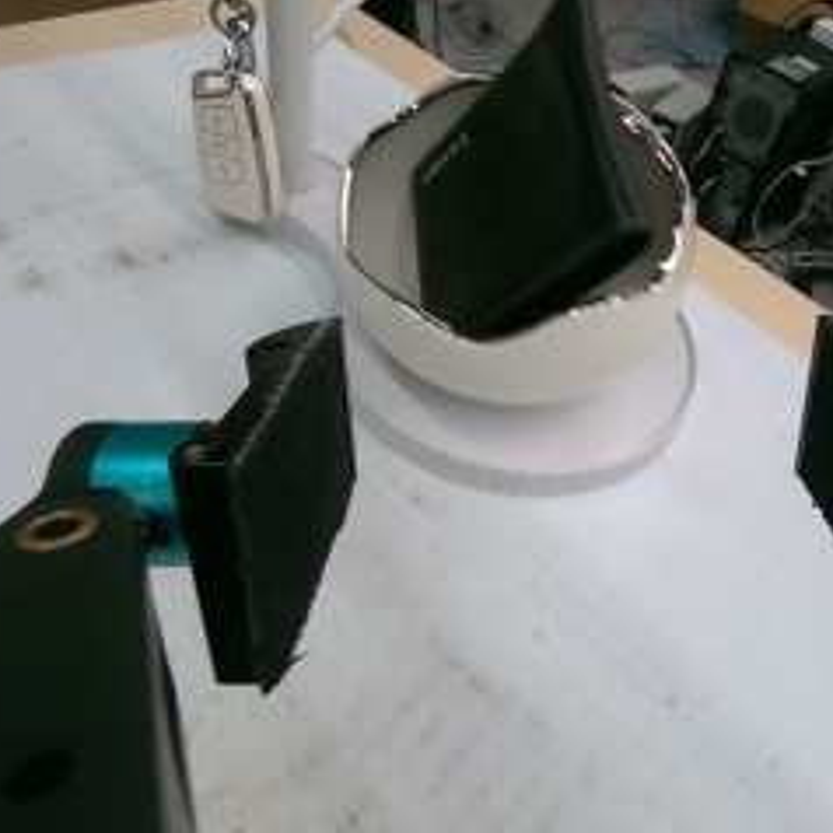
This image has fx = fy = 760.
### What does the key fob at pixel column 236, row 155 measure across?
About 3.5 centimetres across.

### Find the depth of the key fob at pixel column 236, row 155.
33.6 centimetres from the camera.

